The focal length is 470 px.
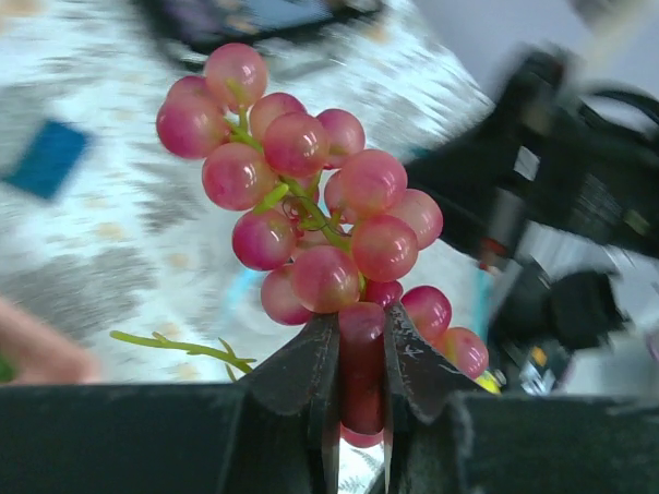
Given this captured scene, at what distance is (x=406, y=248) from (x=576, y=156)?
11.9 cm

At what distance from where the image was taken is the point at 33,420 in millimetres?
34

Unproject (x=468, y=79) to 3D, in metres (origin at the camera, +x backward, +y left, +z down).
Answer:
(-0.695, -0.212, -0.255)

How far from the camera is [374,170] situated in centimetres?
13.2

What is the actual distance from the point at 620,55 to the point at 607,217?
1.721ft

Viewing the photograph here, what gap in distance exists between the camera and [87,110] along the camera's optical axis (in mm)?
421

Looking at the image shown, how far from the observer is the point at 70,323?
365mm

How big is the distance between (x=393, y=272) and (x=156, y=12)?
0.43m

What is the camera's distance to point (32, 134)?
365 millimetres

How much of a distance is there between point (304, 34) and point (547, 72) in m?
0.38

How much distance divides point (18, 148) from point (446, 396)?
38.0 cm

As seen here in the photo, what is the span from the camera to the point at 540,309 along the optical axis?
1.725 feet

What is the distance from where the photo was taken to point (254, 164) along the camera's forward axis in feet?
0.43

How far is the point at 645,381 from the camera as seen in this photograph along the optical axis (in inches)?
26.27

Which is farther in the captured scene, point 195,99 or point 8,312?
point 8,312

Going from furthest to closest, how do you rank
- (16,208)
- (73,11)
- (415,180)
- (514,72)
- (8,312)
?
(73,11) → (16,208) → (8,312) → (415,180) → (514,72)

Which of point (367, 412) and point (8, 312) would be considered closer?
point (367, 412)

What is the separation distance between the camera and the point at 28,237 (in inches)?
14.58

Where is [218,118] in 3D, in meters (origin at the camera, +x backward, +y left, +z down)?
(-0.136, 0.031, -0.037)

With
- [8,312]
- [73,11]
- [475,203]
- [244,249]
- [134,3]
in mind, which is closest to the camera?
[244,249]

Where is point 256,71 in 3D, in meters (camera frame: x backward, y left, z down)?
(-0.138, 0.021, -0.051)

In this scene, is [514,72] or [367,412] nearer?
[367,412]
